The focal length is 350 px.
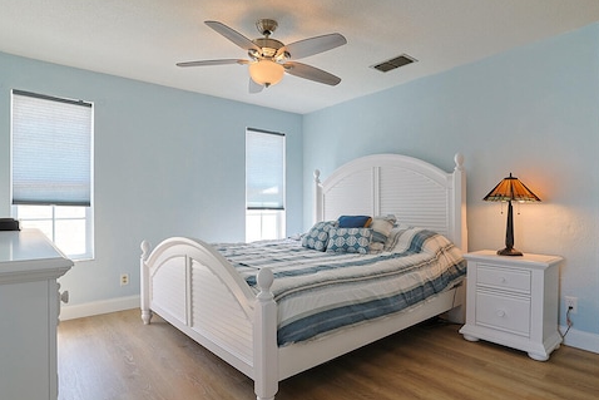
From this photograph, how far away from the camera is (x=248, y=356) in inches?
76.8

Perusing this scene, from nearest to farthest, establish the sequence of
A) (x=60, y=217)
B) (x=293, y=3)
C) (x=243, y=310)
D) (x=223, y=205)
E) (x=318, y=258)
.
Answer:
(x=243, y=310) → (x=293, y=3) → (x=318, y=258) → (x=60, y=217) → (x=223, y=205)

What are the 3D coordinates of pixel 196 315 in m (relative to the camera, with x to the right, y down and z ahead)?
(-0.74, 0.83, 2.53)

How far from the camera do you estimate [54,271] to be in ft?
3.10

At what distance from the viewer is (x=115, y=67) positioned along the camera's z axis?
3556 mm

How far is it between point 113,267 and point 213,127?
1960mm

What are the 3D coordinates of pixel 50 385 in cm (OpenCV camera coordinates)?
(-67, 51, 97)

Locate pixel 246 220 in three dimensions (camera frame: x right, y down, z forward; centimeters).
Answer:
(-70, 28, 473)

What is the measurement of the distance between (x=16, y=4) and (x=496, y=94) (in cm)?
376

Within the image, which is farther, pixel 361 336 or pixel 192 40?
pixel 192 40

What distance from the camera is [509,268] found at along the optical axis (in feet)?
8.57

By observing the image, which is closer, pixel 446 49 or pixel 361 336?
pixel 361 336

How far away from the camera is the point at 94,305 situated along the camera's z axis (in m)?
3.57

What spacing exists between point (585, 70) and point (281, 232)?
3.81 m

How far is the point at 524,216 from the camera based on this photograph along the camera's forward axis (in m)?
2.96

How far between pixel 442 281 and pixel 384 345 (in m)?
0.74

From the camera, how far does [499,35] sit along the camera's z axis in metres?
2.80

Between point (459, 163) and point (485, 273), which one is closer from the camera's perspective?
point (485, 273)

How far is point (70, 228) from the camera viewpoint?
12.0ft

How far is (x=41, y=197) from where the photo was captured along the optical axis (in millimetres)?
3441

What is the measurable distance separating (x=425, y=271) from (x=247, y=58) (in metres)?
2.44

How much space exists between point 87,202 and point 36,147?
648mm

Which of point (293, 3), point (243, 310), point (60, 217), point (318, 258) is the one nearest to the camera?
point (243, 310)
